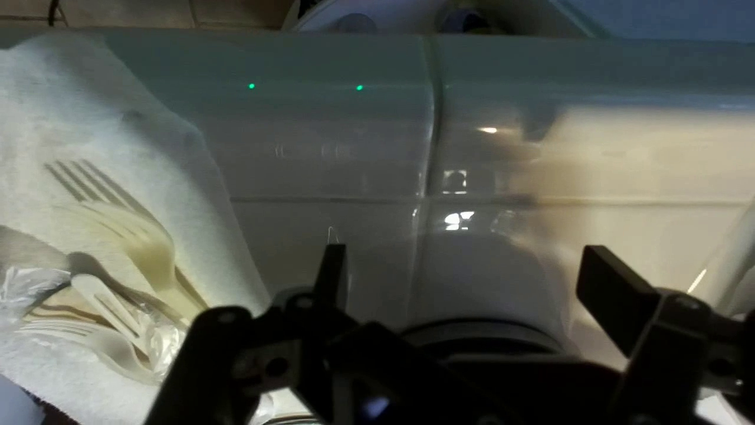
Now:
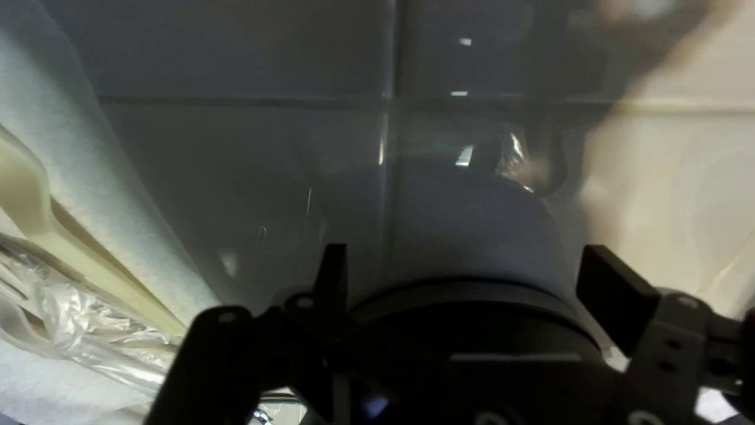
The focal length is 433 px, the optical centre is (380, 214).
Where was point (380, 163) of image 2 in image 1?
[413, 238]
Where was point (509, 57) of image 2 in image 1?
[503, 173]
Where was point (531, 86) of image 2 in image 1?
[518, 190]
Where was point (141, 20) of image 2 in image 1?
[264, 155]
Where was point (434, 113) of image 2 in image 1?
[452, 206]
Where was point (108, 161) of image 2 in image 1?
[220, 238]
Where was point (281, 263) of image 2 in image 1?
hidden
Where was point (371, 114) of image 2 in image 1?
[408, 207]
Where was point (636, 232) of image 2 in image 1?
hidden
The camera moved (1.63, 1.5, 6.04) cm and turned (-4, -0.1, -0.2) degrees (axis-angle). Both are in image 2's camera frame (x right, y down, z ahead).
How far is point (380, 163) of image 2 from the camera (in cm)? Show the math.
In image 1: (413, 238)
Lens distortion: small
Without the rotation = (413, 238) rotated by (4, 0.1, 0.2) degrees = (414, 208)
Parallax in y = 208 - 163 = 45 px
Pixels from centre = 208 - 214 = -6 px
Depth = (focal length * move down - pixels from centre * move ahead) / parallax = (433 * 1.5 - (-6) * 6.04) / 45 = (649.5 - (-36.24)) / 45 = 685.74 / 45 = 15.2 cm
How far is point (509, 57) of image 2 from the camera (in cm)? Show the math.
In image 1: (503, 173)
Lens distortion: small
Without the rotation = (503, 173) rotated by (4, 0.1, 0.2) degrees = (505, 143)
Parallax in y = 143 - 57 = 86 px
Pixels from centre = 143 - 214 = -71 px
Depth = (focal length * move down - pixels from centre * move ahead) / parallax = (433 * 1.5 - (-71) * 6.04) / 86 = (649.5 - (-428.84)) / 86 = 1078.34 / 86 = 12.5 cm
